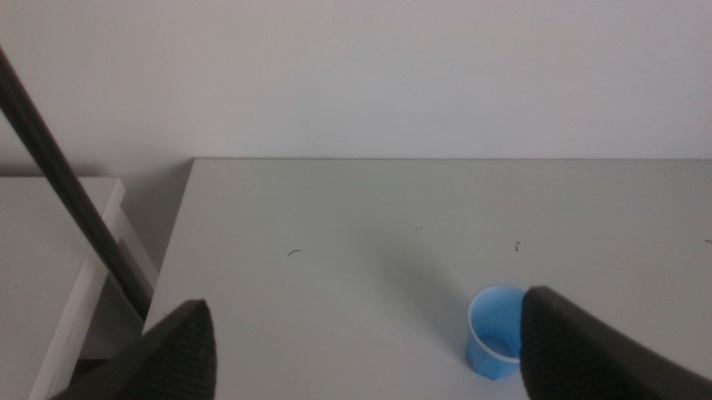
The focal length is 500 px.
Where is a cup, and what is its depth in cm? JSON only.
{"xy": [495, 303], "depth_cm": 46.7}
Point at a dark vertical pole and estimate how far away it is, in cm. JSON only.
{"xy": [20, 111], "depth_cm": 32.8}
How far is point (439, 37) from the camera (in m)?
0.527
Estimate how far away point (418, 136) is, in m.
0.640
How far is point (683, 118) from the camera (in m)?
0.618
